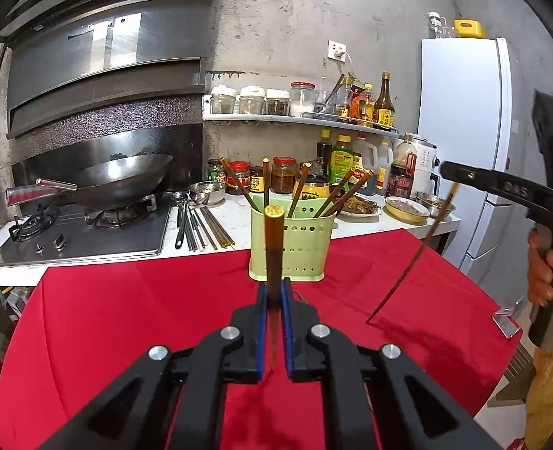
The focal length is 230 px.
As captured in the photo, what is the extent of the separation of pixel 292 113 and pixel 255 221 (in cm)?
53.8

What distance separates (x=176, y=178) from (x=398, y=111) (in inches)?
42.78

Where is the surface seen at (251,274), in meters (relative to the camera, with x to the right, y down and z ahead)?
(-0.045, 0.090, 0.409)

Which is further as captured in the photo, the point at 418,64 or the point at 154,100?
the point at 418,64

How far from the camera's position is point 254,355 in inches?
2.69

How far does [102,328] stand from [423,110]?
1478mm

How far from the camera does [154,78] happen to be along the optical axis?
0.567m

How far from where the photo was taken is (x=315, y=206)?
1.400 feet

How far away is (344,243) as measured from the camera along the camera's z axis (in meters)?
0.544

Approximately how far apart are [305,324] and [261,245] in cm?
29.0

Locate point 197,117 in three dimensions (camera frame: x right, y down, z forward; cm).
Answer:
(-27.5, -37.9, 70.8)

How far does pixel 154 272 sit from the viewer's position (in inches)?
15.21

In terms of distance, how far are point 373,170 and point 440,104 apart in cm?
57.1

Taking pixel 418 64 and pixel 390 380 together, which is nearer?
pixel 390 380

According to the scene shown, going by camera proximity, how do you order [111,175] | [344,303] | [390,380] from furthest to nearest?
1. [111,175]
2. [344,303]
3. [390,380]

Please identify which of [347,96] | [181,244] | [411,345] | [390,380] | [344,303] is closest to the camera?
[390,380]

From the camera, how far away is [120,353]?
222 millimetres

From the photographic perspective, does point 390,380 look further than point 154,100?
No

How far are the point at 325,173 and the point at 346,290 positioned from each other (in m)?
0.614

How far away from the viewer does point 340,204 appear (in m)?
0.334

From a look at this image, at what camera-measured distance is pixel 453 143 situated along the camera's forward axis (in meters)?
0.800

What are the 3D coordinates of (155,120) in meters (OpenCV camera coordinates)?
(-0.422, -0.372, 0.659)

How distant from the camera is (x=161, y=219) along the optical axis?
576mm
